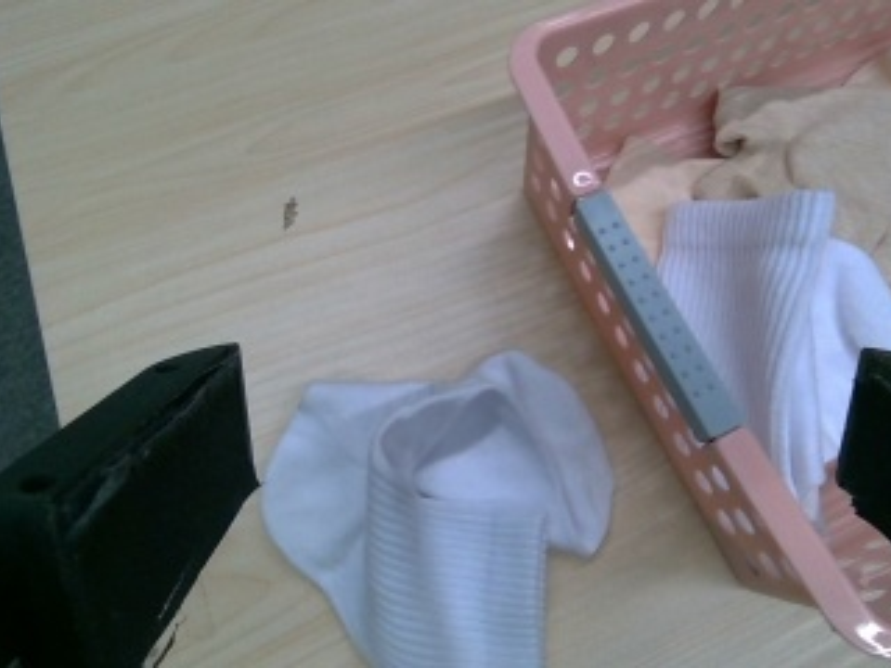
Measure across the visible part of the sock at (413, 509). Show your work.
Real span: about 13.1 cm
Edge pixels: (263, 509), (608, 509)
Span in the image = 608 - 263 = 345 px
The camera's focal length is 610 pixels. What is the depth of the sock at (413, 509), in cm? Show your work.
Distance from the camera = focal length * real span / span in the image = 610 * 13.1 / 345 = 23.2 cm
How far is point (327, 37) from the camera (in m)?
0.305
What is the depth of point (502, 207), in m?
0.275
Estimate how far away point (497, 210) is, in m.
0.275
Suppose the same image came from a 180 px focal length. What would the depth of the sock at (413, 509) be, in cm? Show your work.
Distance from the camera = focal length * real span / span in the image = 180 * 13.1 / 345 = 6.8 cm
